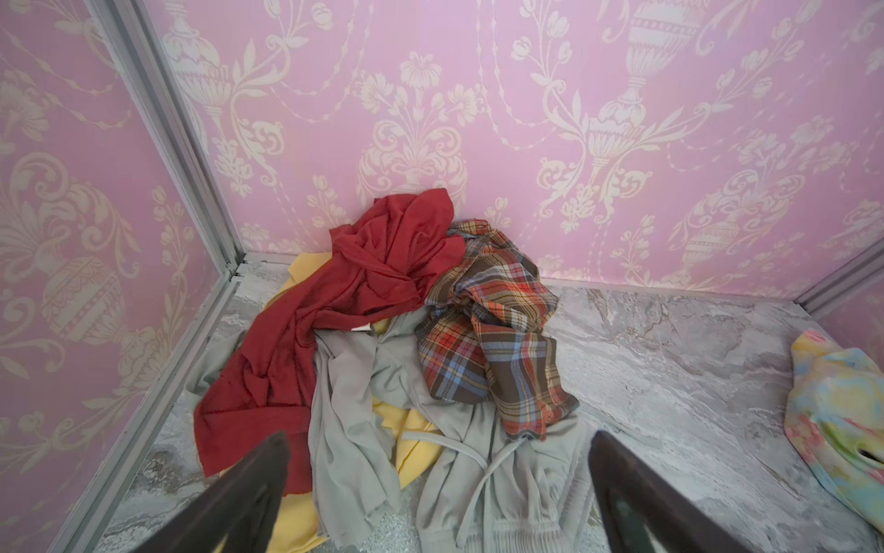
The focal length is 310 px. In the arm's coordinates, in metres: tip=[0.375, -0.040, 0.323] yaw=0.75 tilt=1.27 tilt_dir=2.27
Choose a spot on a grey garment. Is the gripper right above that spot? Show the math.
Grey garment: at (357, 492)
Spot straight below the gripper: below the image
Error right in the image ≈ -0.041 m
Error up in the image ≈ 0.049 m
Image right, in the arm's axes = (cos(yaw), sin(yaw)) = (cos(0.75), sin(0.75)) = (0.732, 0.682)
Image up, in the arm's axes = (-sin(yaw), cos(yaw)) = (-0.682, 0.732)
Move = error right × image right + error up × image up = -0.041 × (0.732, 0.682) + 0.049 × (-0.682, 0.732) = (-0.063, 0.008) m
New position = tip + move = (0.375, -0.040) + (-0.063, 0.008) = (0.312, -0.032) m
Length of the move = √((-0.063)² + 0.008²) = 0.064 m
Lined up (within 0.02 m)? 0.064 ≥ 0.02, so no
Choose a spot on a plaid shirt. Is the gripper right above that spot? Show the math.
Plaid shirt: at (483, 346)
Spot straight below the gripper: below the image
Error right in the image ≈ 0.084 m
Error up in the image ≈ 0.168 m
Image right, in the arm's axes = (cos(yaw), sin(yaw)) = (cos(0.75), sin(0.75)) = (0.732, 0.682)
Image up, in the arm's axes = (-sin(yaw), cos(yaw)) = (-0.682, 0.732)
Move = error right × image right + error up × image up = 0.084 × (0.732, 0.682) + 0.168 × (-0.682, 0.732) = (-0.053, 0.180) m
New position = tip + move = (0.375, -0.040) + (-0.053, 0.180) = (0.322, 0.140) m
Length of the move = √((-0.053)² + 0.180²) = 0.188 m
Lined up (within 0.02 m)? 0.188 ≥ 0.02, so no
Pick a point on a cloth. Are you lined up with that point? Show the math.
Cloth: at (508, 494)
Spot straight below the gripper: below the image
Error right in the image ≈ 0.117 m
Error up in the image ≈ 0.051 m
Image right, in the arm's axes = (cos(yaw), sin(yaw)) = (cos(0.75), sin(0.75)) = (0.732, 0.682)
Image up, in the arm's axes = (-sin(yaw), cos(yaw)) = (-0.682, 0.732)
Move = error right × image right + error up × image up = 0.117 × (0.732, 0.682) + 0.051 × (-0.682, 0.732) = (0.051, 0.117) m
New position = tip + move = (0.375, -0.040) + (0.051, 0.117) = (0.426, 0.077) m
Length of the move = √(0.051² + 0.117²) = 0.128 m
Lined up (within 0.02 m)? 0.128 ≥ 0.02, so no
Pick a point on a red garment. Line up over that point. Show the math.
Red garment: at (397, 250)
Spot straight below the gripper: below the image
Error right in the image ≈ -0.026 m
Error up in the image ≈ 0.302 m
Image right, in the arm's axes = (cos(yaw), sin(yaw)) = (cos(0.75), sin(0.75)) = (0.732, 0.682)
Image up, in the arm's axes = (-sin(yaw), cos(yaw)) = (-0.682, 0.732)
Move = error right × image right + error up × image up = -0.026 × (0.732, 0.682) + 0.302 × (-0.682, 0.732) = (-0.225, 0.203) m
New position = tip + move = (0.375, -0.040) + (-0.225, 0.203) = (0.150, 0.163) m
Length of the move = √((-0.225)² + 0.203²) = 0.303 m
Lined up before the move (within 0.02 m)? 0.303 ≥ 0.02, so no
